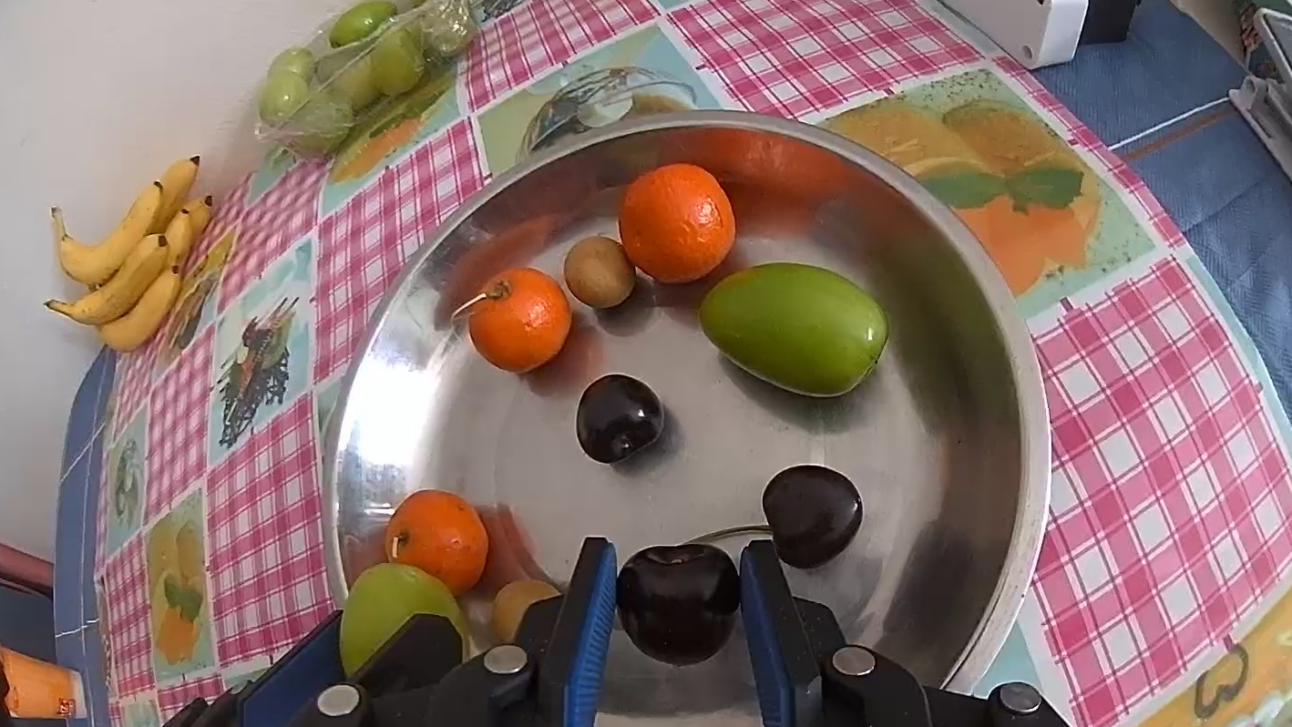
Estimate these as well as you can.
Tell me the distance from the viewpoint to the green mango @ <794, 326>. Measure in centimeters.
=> 15cm
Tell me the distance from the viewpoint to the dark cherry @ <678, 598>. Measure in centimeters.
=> 12cm
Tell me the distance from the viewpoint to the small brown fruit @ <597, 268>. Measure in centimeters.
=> 18cm
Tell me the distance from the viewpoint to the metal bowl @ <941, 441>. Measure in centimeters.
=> 15cm
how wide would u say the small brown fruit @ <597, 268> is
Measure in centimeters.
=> 2cm
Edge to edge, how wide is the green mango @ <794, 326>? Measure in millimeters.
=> 35mm
